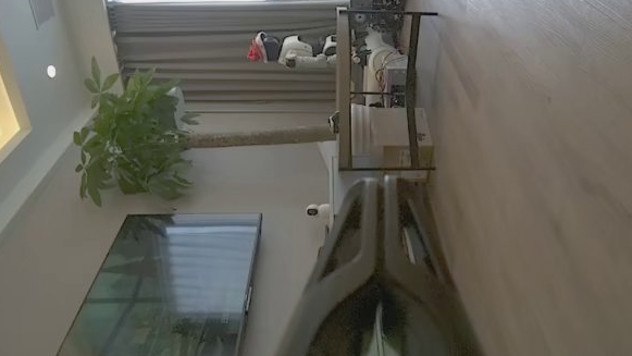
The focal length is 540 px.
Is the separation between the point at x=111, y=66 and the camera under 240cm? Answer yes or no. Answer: no
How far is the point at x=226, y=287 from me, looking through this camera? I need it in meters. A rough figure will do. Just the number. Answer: 2.78
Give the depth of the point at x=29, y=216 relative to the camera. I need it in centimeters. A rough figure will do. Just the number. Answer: 371
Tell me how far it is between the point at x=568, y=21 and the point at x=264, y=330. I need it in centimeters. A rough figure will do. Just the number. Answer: 202
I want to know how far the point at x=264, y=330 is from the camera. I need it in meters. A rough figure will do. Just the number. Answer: 2.60
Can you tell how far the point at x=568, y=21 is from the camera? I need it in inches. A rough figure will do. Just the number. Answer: 40
